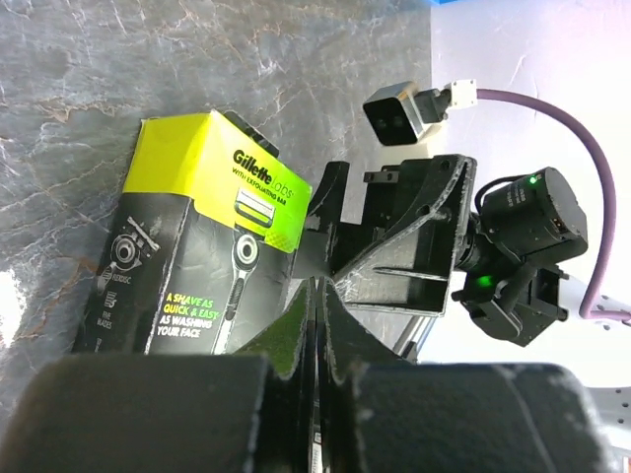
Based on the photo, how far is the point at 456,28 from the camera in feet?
2.141

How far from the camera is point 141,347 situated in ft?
0.531

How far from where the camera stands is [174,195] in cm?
17.4

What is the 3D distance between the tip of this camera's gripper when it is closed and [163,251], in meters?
0.072

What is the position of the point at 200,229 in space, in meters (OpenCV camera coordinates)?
(-0.056, -0.004, 0.181)

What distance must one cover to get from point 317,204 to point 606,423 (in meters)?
0.393

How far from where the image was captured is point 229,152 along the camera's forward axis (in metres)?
0.191

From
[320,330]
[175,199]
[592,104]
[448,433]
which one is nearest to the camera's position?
[448,433]

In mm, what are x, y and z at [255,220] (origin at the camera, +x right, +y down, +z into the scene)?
(-36, -10, 213)

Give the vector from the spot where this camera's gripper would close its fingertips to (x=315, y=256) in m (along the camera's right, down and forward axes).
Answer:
(-0.003, -0.003, 0.164)

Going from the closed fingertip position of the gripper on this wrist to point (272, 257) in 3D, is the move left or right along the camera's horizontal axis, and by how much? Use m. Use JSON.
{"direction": "left", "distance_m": 0.027}

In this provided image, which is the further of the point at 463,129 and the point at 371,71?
the point at 463,129

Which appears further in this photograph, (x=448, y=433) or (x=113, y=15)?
(x=113, y=15)

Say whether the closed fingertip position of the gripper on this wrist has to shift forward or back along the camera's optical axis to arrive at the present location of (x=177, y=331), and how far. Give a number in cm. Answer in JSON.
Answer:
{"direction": "forward", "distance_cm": 2.5}

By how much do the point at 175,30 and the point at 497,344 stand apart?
0.841 m

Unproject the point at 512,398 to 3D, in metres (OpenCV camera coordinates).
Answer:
(0.016, 0.013, 0.032)

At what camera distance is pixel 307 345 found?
3.33 inches

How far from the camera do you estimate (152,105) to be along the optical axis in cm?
21.2

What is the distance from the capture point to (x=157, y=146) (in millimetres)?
192

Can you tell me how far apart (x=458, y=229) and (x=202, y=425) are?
0.753 ft

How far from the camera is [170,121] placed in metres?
0.192

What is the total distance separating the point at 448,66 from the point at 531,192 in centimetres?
49.2

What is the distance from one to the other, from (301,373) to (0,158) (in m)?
0.165

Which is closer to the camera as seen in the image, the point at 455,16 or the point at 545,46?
the point at 545,46

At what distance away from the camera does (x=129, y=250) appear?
180mm

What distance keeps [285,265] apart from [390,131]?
0.140 metres

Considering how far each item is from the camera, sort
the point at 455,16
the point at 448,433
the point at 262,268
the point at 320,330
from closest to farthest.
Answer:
1. the point at 448,433
2. the point at 320,330
3. the point at 262,268
4. the point at 455,16
